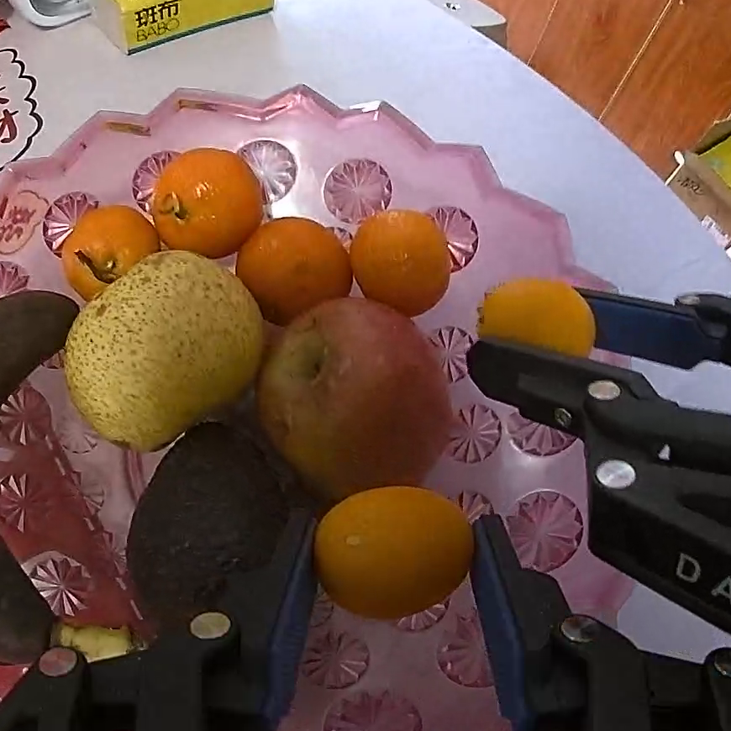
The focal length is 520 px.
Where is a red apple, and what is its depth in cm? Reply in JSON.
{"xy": [353, 405], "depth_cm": 15.3}
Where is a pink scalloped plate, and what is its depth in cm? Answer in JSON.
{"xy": [186, 112], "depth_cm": 18.4}
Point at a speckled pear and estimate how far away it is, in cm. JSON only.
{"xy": [165, 347], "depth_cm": 14.4}
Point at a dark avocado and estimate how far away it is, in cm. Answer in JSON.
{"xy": [205, 525], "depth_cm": 13.5}
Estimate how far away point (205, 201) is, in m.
0.168
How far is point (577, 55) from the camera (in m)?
1.376
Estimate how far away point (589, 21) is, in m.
1.256
